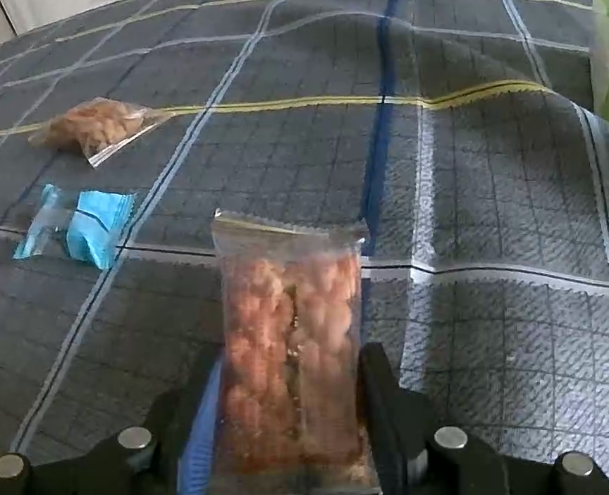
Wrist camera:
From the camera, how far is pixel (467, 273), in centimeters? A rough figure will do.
14 centimeters
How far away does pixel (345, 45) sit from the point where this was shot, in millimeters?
262 millimeters
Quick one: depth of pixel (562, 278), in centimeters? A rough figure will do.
13 centimeters
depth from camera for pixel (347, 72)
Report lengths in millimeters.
247 millimeters
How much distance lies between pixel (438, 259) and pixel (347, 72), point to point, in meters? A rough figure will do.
0.15 meters
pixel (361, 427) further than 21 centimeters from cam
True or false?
false
